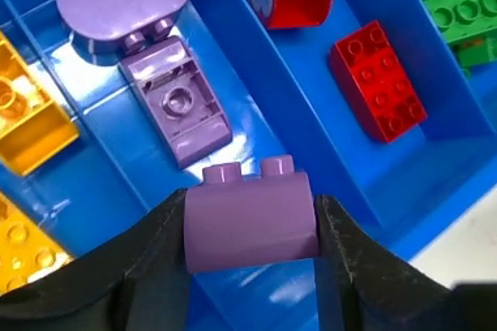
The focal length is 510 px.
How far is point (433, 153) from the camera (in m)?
0.294
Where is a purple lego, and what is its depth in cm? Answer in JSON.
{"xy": [252, 227], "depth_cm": 12.6}
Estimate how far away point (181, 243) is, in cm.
12.4
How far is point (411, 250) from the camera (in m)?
0.217
